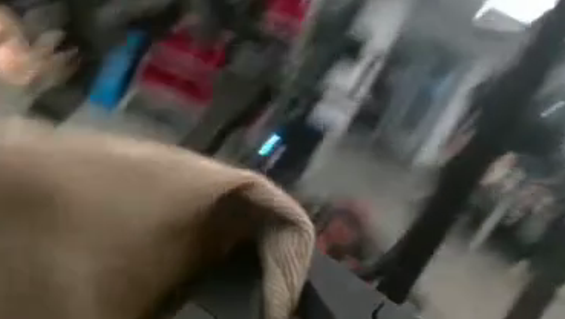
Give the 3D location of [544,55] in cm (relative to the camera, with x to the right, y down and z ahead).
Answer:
(32.0, -12.6, 65.1)

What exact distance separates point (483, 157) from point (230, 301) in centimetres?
66.2

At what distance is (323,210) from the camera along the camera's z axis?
274.5 cm

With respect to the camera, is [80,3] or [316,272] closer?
[316,272]

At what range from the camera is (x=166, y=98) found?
439.9 cm

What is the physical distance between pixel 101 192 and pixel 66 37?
0.248 m

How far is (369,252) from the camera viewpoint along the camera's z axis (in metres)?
2.538

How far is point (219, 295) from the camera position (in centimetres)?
7.5

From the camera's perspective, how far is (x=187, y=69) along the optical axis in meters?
4.359

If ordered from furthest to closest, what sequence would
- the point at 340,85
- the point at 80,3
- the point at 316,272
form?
the point at 340,85, the point at 80,3, the point at 316,272

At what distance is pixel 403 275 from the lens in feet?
2.344

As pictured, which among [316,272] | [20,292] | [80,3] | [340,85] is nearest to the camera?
[316,272]

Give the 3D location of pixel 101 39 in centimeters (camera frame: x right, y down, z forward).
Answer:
(-12.0, -8.0, 32.0)

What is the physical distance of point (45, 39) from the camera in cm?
32.4

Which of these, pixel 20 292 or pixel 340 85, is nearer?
pixel 20 292

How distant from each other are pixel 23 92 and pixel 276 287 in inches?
76.27

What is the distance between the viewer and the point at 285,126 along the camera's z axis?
14.394 feet

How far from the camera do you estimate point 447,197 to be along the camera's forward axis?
69.0 cm

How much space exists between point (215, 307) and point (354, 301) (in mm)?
21

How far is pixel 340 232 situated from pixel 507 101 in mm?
1950

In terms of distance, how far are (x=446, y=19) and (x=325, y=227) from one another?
9.924 ft

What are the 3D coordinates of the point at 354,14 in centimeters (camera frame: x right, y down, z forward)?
(64.5, -133.2, 473.2)
